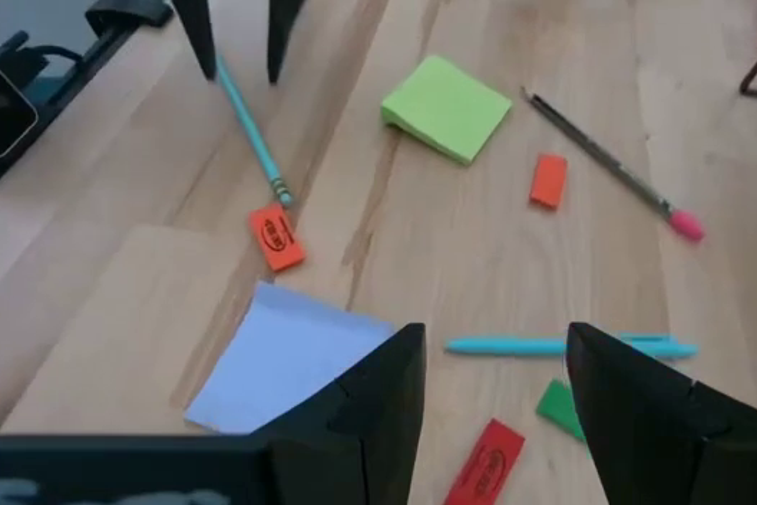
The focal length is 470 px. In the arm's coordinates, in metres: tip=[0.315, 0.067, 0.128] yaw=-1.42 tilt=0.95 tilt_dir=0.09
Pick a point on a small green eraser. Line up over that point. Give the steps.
Small green eraser: pixel (555, 406)
Going straight down, the gripper lands at: (448, 458)
Gap right in the picture ≈ 0.057 m
Gap up in the picture ≈ 0.026 m
Picture right, in the arm's axes = (cos(yaw), sin(yaw)) = (cos(-1.42), sin(-1.42)) = (0.150, -0.989)
Picture up, in the arm's axes = (-sin(yaw), cos(yaw)) = (0.989, 0.150)
Move = gap right × picture right + gap up × picture up = 0.057 × (0.150, -0.989) + 0.026 × (0.989, 0.150) = (0.034, -0.052) m
New position = tip + move = (0.315, 0.067) + (0.034, -0.052) = (0.349, 0.015) m
Distance to move = √(0.034² + (-0.052)²) = 0.062 m
Already lined up (within 0.02 m)? 0.062 ≥ 0.02, so no
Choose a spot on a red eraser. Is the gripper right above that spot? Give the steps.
Red eraser: pixel (479, 481)
Going straight down, the gripper lands at: (448, 458)
Gap right in the picture ≈ 0.015 m
Gap up in the picture ≈ -0.010 m
Picture right, in the arm's axes = (cos(yaw), sin(yaw)) = (cos(-1.42), sin(-1.42)) = (0.150, -0.989)
Picture up, in the arm's axes = (-sin(yaw), cos(yaw)) = (0.989, 0.150)
Move = gap right × picture right + gap up × picture up = 0.015 × (0.150, -0.989) + (-0.010) × (0.989, 0.150) = (-0.008, -0.016) m
New position = tip + move = (0.315, 0.067) + (-0.008, -0.016) = (0.307, 0.051) m
Distance to move = √((-0.008)² + (-0.016)²) = 0.018 m
Lined up (within 0.02 m)? 0.018 < 0.02, so yes
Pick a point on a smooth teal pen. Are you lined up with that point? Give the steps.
Smooth teal pen: pixel (657, 345)
Going straight down, the gripper lands at: (448, 458)
Gap right in the picture ≈ 0.121 m
Gap up in the picture ≈ 0.062 m
Picture right, in the arm's axes = (cos(yaw), sin(yaw)) = (cos(-1.42), sin(-1.42)) = (0.150, -0.989)
Picture up, in the arm's axes = (-sin(yaw), cos(yaw)) = (0.989, 0.150)
Move = gap right × picture right + gap up × picture up = 0.121 × (0.150, -0.989) + 0.062 × (0.989, 0.150) = (0.079, -0.110) m
New position = tip + move = (0.315, 0.067) + (0.079, -0.110) = (0.394, -0.043) m
Distance to move = √(0.079² + (-0.110)²) = 0.135 m
Lined up (within 0.02 m)? 0.135 ≥ 0.02, so no
